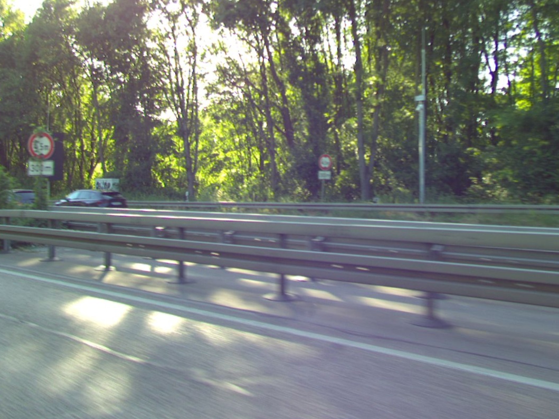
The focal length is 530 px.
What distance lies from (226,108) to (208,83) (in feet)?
9.43

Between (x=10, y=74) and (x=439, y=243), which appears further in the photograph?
(x=10, y=74)

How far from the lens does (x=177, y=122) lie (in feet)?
141

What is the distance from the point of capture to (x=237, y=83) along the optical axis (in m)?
39.9

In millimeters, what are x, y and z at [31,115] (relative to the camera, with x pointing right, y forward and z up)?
(-20685, 42205, 7575)

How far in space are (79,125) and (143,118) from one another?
12.4 meters

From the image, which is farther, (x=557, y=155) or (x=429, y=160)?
(x=429, y=160)

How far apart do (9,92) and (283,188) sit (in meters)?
23.6

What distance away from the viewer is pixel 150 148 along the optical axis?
136ft

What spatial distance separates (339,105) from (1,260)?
92.1 feet

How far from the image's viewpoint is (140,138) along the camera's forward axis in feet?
131

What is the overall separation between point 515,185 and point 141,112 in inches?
1132

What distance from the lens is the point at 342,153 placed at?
3973 cm

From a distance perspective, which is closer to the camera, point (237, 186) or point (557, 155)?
point (557, 155)

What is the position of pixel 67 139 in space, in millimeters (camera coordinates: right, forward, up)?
(-18193, 43612, 5870)

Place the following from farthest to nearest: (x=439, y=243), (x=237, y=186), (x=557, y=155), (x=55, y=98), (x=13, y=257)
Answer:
(x=55, y=98) > (x=237, y=186) > (x=557, y=155) > (x=13, y=257) > (x=439, y=243)

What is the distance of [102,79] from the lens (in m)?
41.8

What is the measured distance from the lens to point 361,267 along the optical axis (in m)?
10.5

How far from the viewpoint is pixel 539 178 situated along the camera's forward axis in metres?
21.4

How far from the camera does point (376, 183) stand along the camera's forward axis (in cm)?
3016

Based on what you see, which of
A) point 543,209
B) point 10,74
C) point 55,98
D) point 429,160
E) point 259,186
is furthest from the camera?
point 55,98

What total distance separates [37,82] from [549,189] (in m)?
44.5

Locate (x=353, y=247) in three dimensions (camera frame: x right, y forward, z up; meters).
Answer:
(1.17, 8.61, -0.58)
